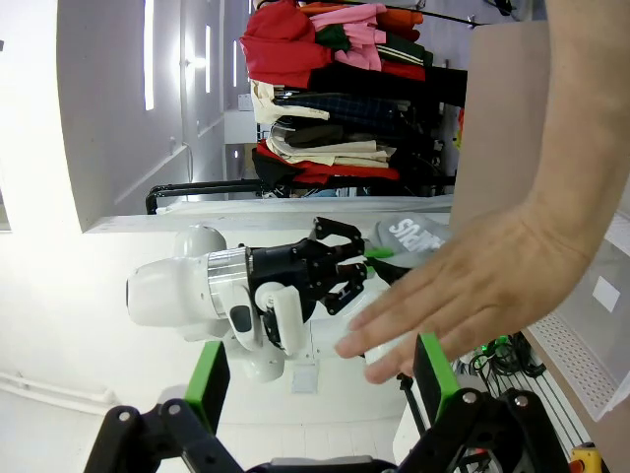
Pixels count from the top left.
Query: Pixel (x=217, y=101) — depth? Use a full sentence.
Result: Pixel (x=217, y=101) sits 17.2 ft from the camera.
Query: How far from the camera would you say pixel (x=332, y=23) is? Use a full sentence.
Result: In camera coordinates, pixel (x=332, y=23) has a depth of 4.8 ft.
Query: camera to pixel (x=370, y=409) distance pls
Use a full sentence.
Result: Looking through the camera, pixel (x=370, y=409) is about 8.4 ft away.
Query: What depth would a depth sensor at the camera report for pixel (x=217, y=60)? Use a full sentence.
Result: Judging by eye, pixel (x=217, y=60) is 16.5 ft from the camera.
